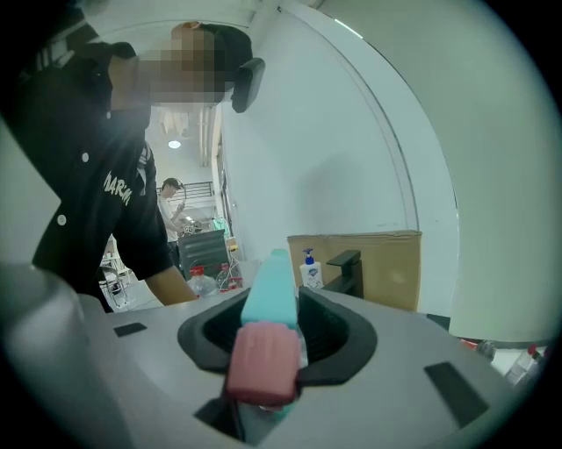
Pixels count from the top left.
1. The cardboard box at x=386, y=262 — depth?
28.8 centimeters, roughly.
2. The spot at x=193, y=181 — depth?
486.2 centimeters, roughly.
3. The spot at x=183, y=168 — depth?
454.0 centimeters, roughly.
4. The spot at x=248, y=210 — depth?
137.6 centimeters, roughly.
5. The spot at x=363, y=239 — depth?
34.9 centimeters, roughly.
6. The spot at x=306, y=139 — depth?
51.3 centimeters, roughly.
